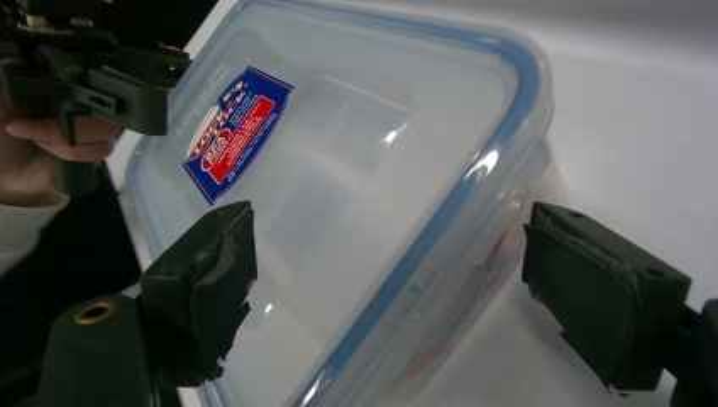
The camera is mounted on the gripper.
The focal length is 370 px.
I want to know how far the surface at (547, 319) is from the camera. The surface at (547, 319) appears at a camera distance of 4.9 in.
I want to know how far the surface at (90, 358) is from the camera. The surface at (90, 358) appears at a camera distance of 2.2 in.
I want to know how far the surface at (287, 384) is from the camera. The surface at (287, 384) appears at a camera distance of 6.6 in.
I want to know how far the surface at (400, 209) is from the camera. The surface at (400, 209) appears at a camera distance of 6.5 in.
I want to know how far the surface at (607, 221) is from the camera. The surface at (607, 221) appears at a camera distance of 4.9 in.
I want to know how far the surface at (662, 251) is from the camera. The surface at (662, 251) appears at a camera distance of 4.4 in.
